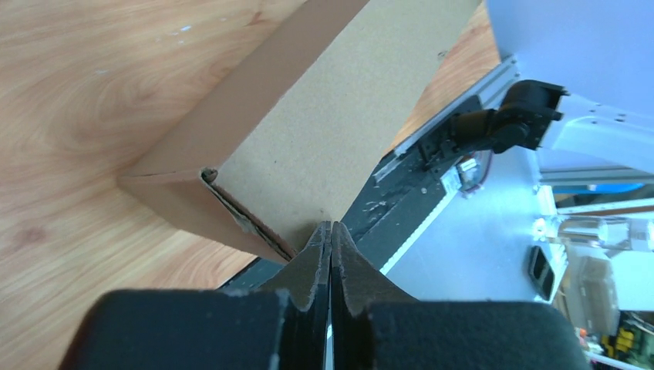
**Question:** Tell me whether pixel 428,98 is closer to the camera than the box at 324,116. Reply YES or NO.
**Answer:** NO.

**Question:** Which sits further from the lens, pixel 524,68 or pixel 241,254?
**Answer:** pixel 524,68

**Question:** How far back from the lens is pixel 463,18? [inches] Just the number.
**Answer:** 9.2

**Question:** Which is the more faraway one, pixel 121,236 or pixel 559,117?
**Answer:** pixel 559,117

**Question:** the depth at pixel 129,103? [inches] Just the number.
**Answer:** 10.1

